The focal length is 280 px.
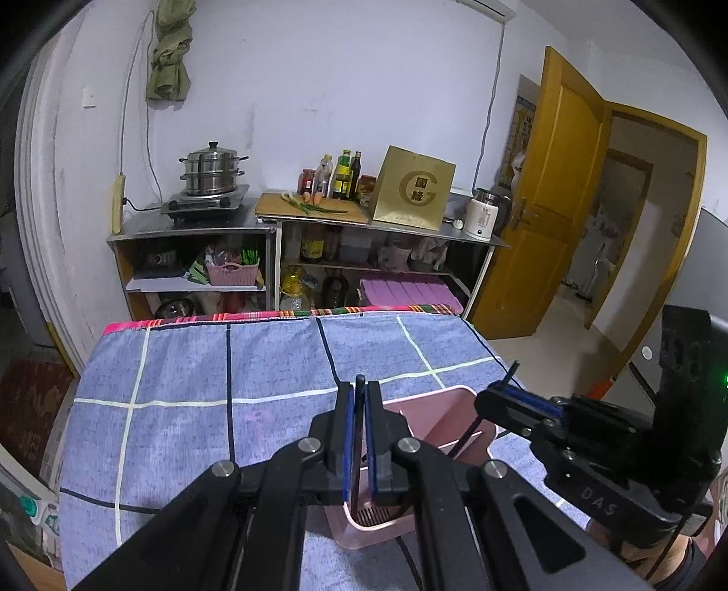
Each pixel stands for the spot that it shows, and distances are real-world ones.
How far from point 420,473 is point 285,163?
1.476 m

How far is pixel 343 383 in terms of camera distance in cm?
11.8

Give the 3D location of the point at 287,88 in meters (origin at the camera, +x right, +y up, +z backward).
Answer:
(-0.359, 1.121, -0.984)

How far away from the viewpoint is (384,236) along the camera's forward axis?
4.978 ft

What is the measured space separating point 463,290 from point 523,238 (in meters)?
0.476

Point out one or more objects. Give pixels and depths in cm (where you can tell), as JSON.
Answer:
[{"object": "thin dark utensil", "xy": [359, 408]}, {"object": "pink utensil holder", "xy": [437, 422], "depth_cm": 27.9}, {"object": "tablecloth", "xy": [228, 386], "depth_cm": 36.1}, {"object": "yellow door", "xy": [559, 195], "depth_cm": 122.5}, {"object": "steamer pot", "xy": [211, 174], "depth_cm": 89.9}]

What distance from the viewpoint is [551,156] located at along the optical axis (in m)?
1.058

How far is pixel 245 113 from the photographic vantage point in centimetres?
101.0

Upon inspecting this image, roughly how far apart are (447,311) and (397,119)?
1165 mm

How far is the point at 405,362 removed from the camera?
47.4 centimetres

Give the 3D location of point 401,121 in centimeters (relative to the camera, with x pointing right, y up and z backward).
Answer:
(21.5, 104.3, -120.2)

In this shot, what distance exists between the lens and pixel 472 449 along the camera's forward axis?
24.1 cm

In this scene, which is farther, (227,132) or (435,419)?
(227,132)

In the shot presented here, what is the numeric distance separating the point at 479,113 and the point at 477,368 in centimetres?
155.7

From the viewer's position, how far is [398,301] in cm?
137.7

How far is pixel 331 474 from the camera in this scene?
0.073 metres

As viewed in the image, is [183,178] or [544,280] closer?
[183,178]

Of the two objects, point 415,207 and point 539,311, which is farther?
point 539,311
